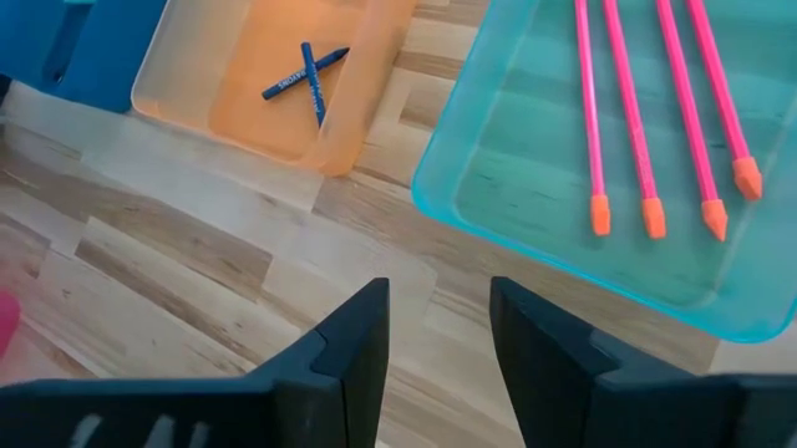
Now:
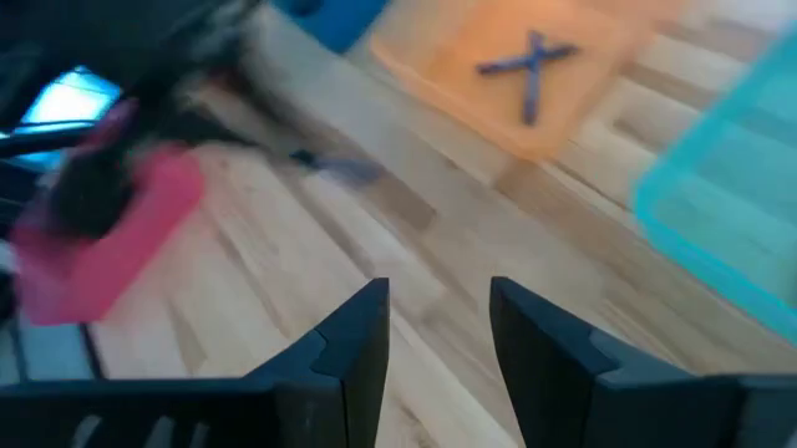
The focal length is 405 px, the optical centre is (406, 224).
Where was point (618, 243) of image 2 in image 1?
[435, 231]
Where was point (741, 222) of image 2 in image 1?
[526, 178]
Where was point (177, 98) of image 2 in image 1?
moved
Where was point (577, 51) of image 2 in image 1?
[346, 53]
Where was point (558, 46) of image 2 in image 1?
[330, 52]
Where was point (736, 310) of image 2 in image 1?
[544, 260]
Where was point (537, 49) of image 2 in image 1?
[312, 60]
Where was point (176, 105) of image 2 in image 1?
moved
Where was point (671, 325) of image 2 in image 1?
hidden
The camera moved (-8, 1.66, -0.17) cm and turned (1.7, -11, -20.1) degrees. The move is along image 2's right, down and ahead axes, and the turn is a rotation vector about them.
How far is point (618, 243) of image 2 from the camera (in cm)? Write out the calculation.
Match in image 1: (435, 231)
Lens distortion: small
Without the rotation = (435, 231) rotated by (-1.7, 11, 20.1) degrees = (507, 267)
Parallax in x = 507 - 618 = -111 px
Pixels from centre = 507 - 406 = 101 px
Depth = (focal length · move right - pixels from centre · move ahead) / parallax = (405 · (-8) - 101 · (-0.17)) / (-111) = (-3240 - (-17.17)) / (-111) = -3222.83 / (-111) = 29.0 cm
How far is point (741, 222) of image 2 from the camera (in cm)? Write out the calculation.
Match in image 1: (526, 178)
Lens distortion: small
Without the rotation = (526, 178) rotated by (-1.7, 11, 20.1) degrees = (622, 248)
Parallax in x = 622 - 741 = -119 px
Pixels from centre = 622 - 406 = 216 px
Depth = (focal length · move right - pixels from centre · move ahead) / parallax = (405 · (-8) - 216 · (-0.17)) / (-119) = (-3240 - (-36.72)) / (-119) = -3203.28 / (-119) = 26.9 cm
